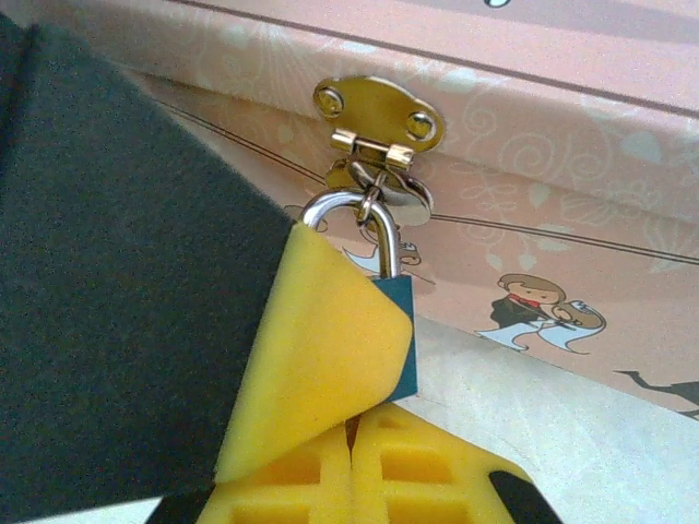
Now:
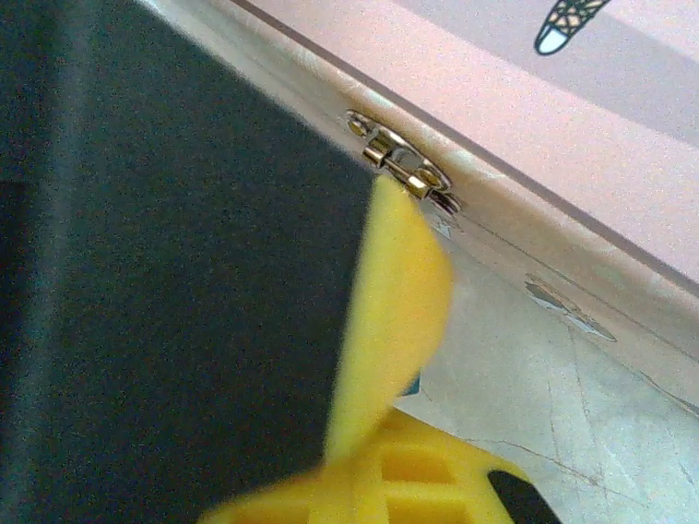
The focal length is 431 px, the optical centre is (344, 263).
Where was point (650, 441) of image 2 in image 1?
[452, 367]
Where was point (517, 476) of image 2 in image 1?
on the gripper
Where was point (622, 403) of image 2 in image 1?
[438, 345]
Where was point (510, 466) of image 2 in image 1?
on the gripper
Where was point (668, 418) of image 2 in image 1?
[463, 353]
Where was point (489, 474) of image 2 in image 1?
on the gripper
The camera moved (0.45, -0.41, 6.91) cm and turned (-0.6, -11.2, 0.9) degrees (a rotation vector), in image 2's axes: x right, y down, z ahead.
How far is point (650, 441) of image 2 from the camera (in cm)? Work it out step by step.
Same point in image 1: (452, 367)
Lens distortion: small
With the camera's turn undone = (452, 367) rotated by (0.6, 11.2, -0.9) degrees = (549, 367)
Shift in x = 549 − 650 = -101 px
Pixels from centre = 549 − 344 = 205 px
Depth = (focal length × move right − pixels from centre × move ahead) / shift = (431 × 0.45 − 205 × 6.91) / (-101) = (193.95 − 1416.55) / (-101) = -1222.6 / (-101) = 12.1 cm
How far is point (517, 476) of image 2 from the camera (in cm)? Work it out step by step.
Same point in image 1: it moves with the camera, so can't triangulate
Depth by eye ≈ 6.2 cm
